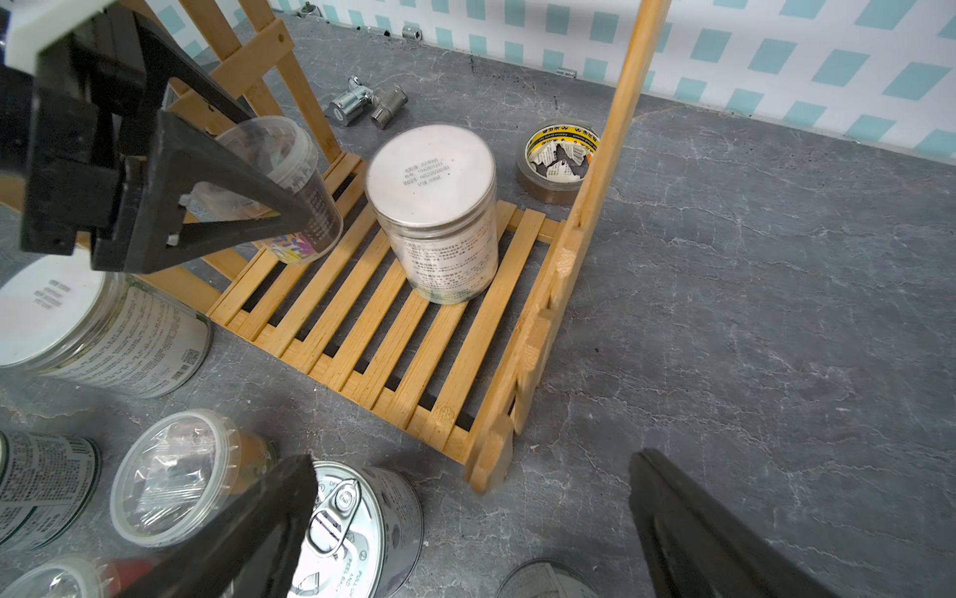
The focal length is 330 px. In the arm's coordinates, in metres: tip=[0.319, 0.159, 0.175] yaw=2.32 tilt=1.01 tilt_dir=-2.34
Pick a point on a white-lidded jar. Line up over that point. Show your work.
White-lidded jar: at (435, 206)
Spot straight below the gripper: (492, 495)
Error right in the image: about -0.027 m
Error up in the image: about 0.141 m
Image right, in the arm's axes = (cos(yaw), sin(yaw)) = (cos(2.32), sin(2.32)) = (-0.681, 0.732)
Image up, in the arm's axes = (-sin(yaw), cos(yaw)) = (-0.732, -0.681)
Move = error right * image right + error up * image up = -0.027 * (-0.681, 0.732) + 0.141 * (-0.732, -0.681) = (-0.085, -0.116) m
New position = tip + move = (0.319, 0.159) + (-0.085, -0.116) = (0.234, 0.043) m
Distance to move = sqrt((-0.085)^2 + (-0.116)^2) = 0.144 m
Lined up before moving (within 0.02 m)? 0.144 >= 0.02, so no
